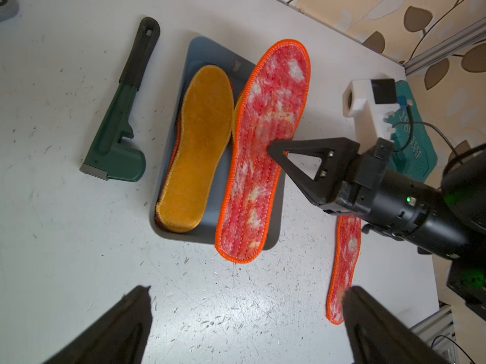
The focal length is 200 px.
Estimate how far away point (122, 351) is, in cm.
7.8
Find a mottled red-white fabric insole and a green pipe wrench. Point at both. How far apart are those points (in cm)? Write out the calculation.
Mottled red-white fabric insole: pixel (272, 104), depth: about 23.6 cm
Green pipe wrench: pixel (113, 161), depth: about 24.1 cm
Offset in the image plane: about 19.8 cm
Depth offset = 24.1 - 23.6 = 0.5 cm
Straight-line distance = sqrt(offset in the image plane^2 + depth offset^2) = sqrt(19.8^2 + 0.5^2) = 19.8 cm
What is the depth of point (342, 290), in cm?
40.4
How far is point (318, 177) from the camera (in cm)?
20.5
